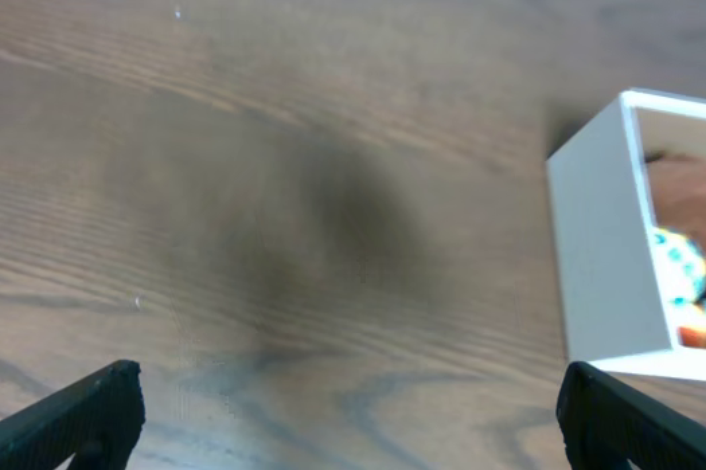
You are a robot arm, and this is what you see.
- how far left or right do the fingers have to go to be in line with the container at 597,245
[cm]
- 18.1 centimetres to the right
